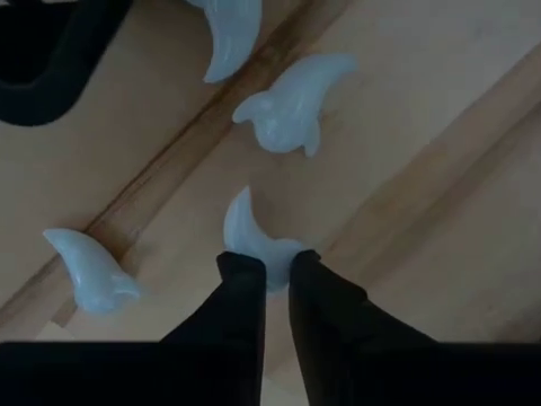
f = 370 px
Q: At what distance from the camera does the point at x=347, y=301 appear, in centimetres? Number only.
A: 7.3
Q: Could you estimate how far the point at x=21, y=294 is from the camera, in centimetres? Number only.
A: 11.4
Q: Has the point at x=349, y=131 got more than 6 cm of space between it and the camera? Return a boolean.
A: True
Q: Along the viewing direction, how far away is the point at x=193, y=294, in centimetres? Number only.
A: 11.9
